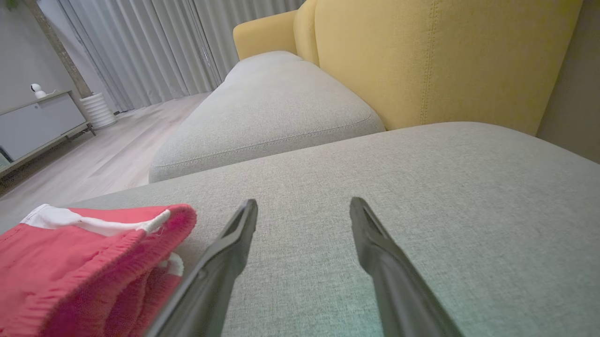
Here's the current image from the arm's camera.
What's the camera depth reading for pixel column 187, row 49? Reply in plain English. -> The estimated depth of pixel column 187, row 49 from the camera is 300.0 centimetres.
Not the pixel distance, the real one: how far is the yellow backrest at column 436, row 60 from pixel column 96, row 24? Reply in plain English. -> Measured in 3D, the distance from the yellow backrest at column 436, row 60 to pixel column 96, row 24 is 406.1 centimetres.
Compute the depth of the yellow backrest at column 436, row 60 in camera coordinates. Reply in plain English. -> The yellow backrest at column 436, row 60 is at a depth of 39.9 centimetres.
